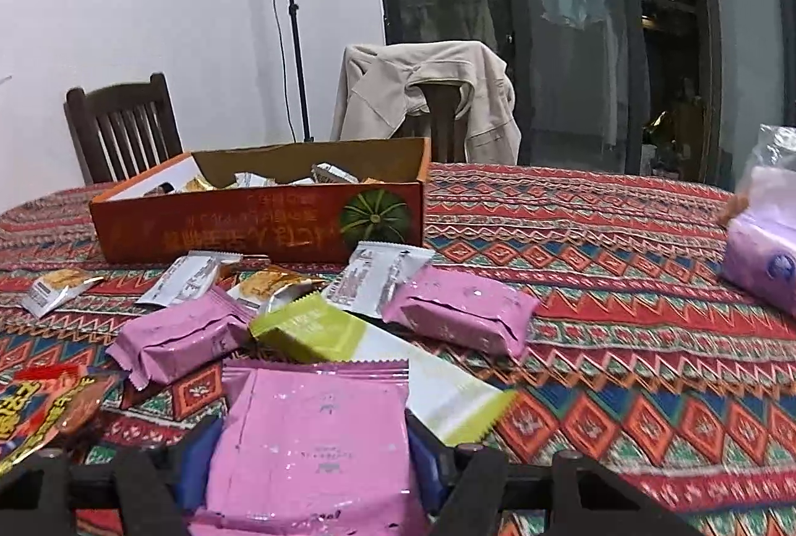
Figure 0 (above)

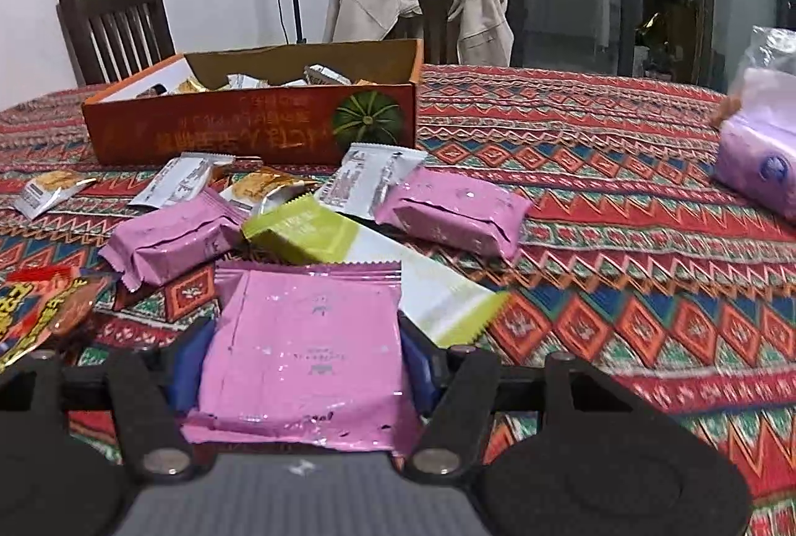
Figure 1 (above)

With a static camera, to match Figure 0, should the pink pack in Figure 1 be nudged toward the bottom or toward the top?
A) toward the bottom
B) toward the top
A
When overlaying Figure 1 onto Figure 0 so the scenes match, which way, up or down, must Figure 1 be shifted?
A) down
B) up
A
